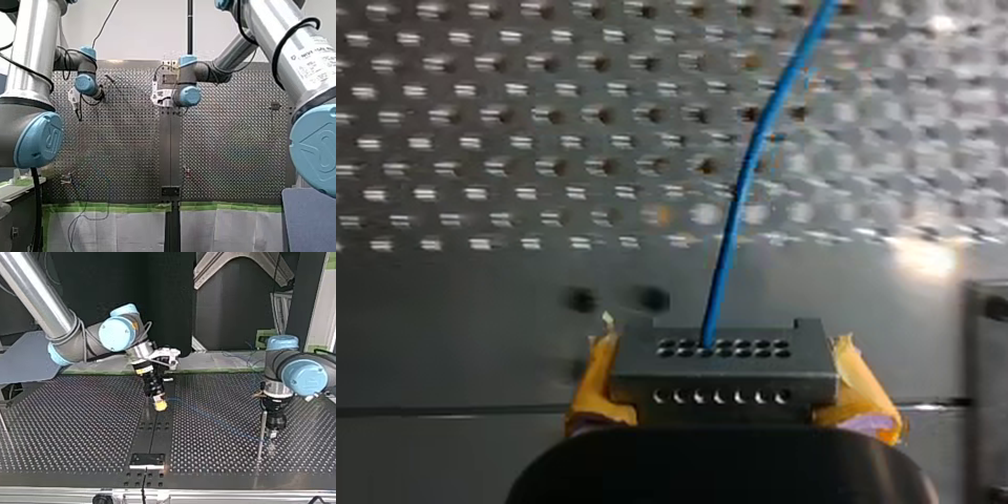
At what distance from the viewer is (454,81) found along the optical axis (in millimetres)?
258

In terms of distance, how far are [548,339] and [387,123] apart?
0.107m

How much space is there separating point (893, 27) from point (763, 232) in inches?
3.76

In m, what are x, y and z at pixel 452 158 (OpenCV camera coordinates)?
(-0.087, -0.037, 0.260)

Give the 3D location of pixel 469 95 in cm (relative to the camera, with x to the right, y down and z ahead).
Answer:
(-8.0, -6.2, 26.0)

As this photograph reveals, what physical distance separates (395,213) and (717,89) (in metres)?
0.138

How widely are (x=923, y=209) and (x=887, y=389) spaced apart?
0.076 m

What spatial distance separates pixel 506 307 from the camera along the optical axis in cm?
26.3

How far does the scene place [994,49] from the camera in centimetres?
24.8

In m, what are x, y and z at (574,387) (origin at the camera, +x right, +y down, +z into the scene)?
(-0.040, 0.056, 0.264)

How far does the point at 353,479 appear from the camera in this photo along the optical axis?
0.271 m

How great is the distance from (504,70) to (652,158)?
6.7cm

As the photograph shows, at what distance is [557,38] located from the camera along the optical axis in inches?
10.04

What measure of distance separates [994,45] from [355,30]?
0.825 ft

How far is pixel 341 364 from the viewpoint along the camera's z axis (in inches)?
10.55

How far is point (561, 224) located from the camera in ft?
0.853

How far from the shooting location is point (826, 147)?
0.253m

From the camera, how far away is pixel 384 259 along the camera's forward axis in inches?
10.39
